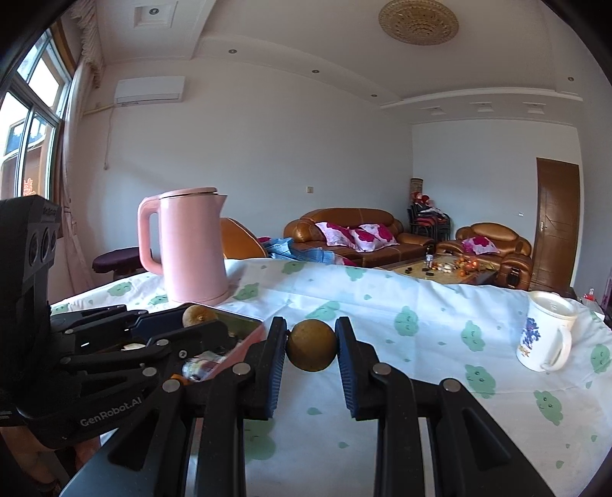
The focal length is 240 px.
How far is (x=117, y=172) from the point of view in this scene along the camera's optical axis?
65.15 inches

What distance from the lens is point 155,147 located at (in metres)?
1.84

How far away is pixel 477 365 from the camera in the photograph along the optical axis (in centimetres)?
23.6

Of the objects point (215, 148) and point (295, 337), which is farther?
point (215, 148)

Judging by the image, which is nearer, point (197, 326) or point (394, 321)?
point (197, 326)

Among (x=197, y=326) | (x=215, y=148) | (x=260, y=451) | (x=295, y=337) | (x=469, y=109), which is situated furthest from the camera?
(x=469, y=109)

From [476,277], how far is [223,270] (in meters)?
1.94

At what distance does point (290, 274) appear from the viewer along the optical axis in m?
0.49

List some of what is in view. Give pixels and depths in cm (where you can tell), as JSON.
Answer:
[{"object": "white printed mug", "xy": [547, 332]}, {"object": "tray", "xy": [244, 325], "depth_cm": 30.3}]

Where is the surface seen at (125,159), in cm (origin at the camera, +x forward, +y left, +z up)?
(167.6, 187.3, 106.6)

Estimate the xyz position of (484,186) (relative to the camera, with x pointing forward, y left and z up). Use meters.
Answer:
(3.048, -3.023, 1.326)

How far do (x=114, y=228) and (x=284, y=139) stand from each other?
2.25 meters

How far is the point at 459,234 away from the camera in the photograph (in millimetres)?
3274

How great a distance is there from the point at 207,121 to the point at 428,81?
3.09m

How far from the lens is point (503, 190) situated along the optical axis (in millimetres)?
2769

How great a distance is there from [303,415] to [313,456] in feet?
0.17

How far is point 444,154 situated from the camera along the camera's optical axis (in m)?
3.57

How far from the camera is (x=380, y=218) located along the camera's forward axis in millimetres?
3444
